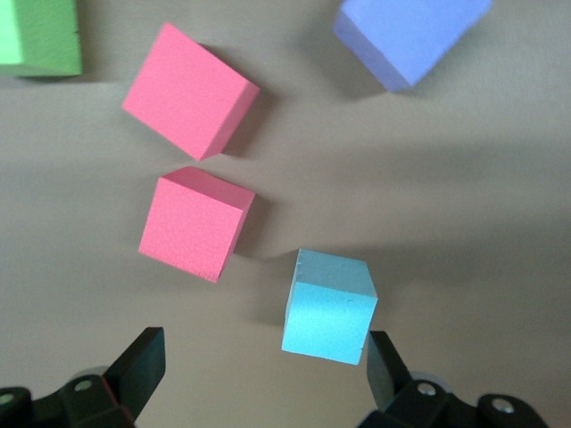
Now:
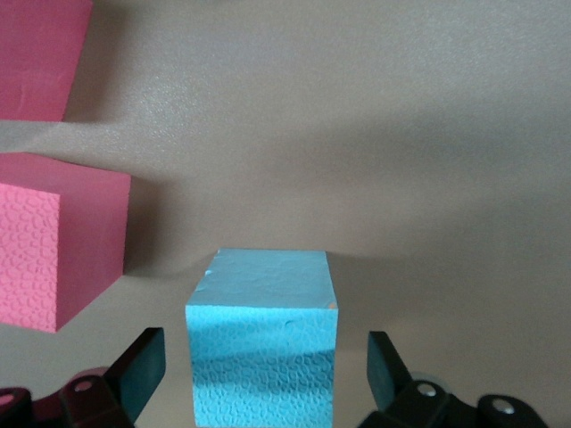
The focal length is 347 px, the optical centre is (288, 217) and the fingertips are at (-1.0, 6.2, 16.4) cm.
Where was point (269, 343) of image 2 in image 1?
[335, 310]
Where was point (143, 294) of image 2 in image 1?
[245, 267]
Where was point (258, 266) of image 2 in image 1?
[327, 264]
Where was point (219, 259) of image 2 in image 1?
[303, 256]
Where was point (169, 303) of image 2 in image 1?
[261, 276]
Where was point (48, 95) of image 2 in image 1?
[221, 142]
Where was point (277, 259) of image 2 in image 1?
[338, 261]
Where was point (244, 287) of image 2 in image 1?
[324, 276]
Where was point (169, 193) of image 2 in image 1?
[274, 205]
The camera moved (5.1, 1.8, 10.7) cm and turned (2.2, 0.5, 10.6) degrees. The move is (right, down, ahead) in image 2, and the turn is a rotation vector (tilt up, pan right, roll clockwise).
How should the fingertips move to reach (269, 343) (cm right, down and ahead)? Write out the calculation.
Same point in image 1: (335, 310)
Lens distortion: small
Corrected for the turn = (335, 310) rotated by (-2.2, -0.5, -10.6) degrees = (350, 314)
Parallax in x = 350 - 269 = 81 px
Pixels from centre = 350 - 288 = 62 px
Depth = (focal length * move right - pixels from centre * move ahead) / parallax = (347 * 5.1 - 62 * 10.7) / 81 = (1769.7 - 663.4) / 81 = 1106.3 / 81 = 13.7 cm
Right of the camera = (x - centre x) * depth / focal length = (269 - 288) * 13.7 / 347 = -0.8 cm
Down from the camera = (y - centre y) * depth / focal length = (343 - 217) * 13.7 / 347 = 5.0 cm
Offset = (right, down, depth) - fingertips = (-0.8, 5.0, 13.7) - (-1.0, 6.2, 16.4) = (0.2, -1.2, -2.7) cm
Between the fingers? maybe
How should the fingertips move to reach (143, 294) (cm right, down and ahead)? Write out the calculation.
Same point in image 1: (245, 267)
Lens distortion: small
Corrected for the turn = (245, 267) rotated by (-2.2, -0.5, -10.6) degrees = (253, 288)
Parallax in x = 253 - 143 = 110 px
Pixels from centre = 253 - 288 = -35 px
Depth = (focal length * move right - pixels from centre * move ahead) / parallax = (347 * 5.1 - (-35) * 10.7) / 110 = (1769.7 - (-374.5)) / 110 = 2144.2 / 110 = 19.5 cm
Right of the camera = (x - centre x) * depth / focal length = (143 - 288) * 19.5 / 347 = -8.1 cm
Down from the camera = (y - centre y) * depth / focal length = (294 - 217) * 19.5 / 347 = 4.3 cm
Offset = (right, down, depth) - fingertips = (-8.1, 4.3, 19.5) - (-1.0, 6.2, 16.4) = (-7.1, -1.9, 3.1) cm
Between the fingers? no
